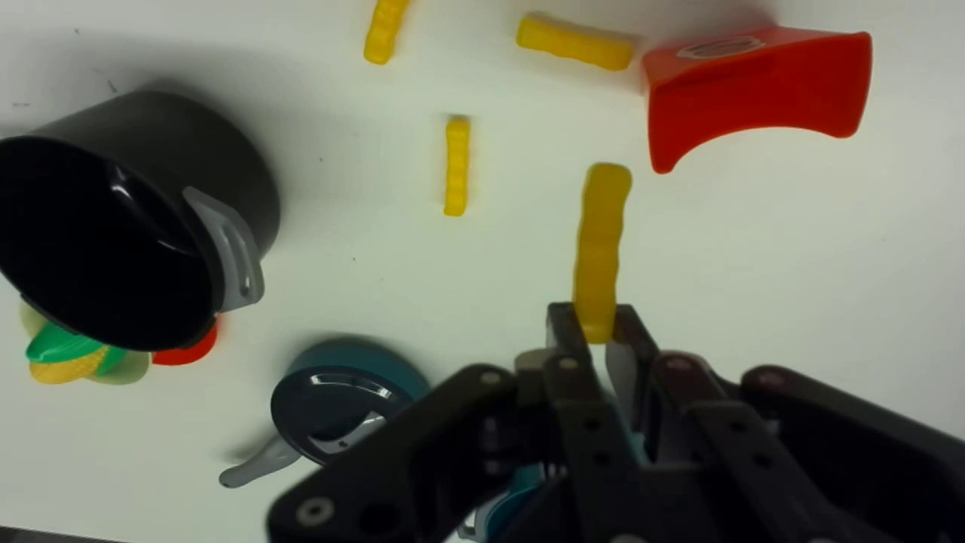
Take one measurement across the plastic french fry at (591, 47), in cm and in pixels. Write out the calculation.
True size ~ 5.4 cm
Edges: (519, 28), (632, 58)
Size in the image = sqrt((632 - 519)**2 + (58 - 28)**2) = 117 px
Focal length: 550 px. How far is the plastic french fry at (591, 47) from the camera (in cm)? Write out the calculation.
Distance = focal length * true size / size in the image = 550 * 5.4 / 117 = 25.4 cm
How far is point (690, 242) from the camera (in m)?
0.320
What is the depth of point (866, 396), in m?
0.376
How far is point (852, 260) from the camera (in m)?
0.318
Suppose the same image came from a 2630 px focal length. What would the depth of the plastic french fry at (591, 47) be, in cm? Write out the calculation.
Distance = focal length * true size / size in the image = 2630 * 5.4 / 117 = 121.4 cm
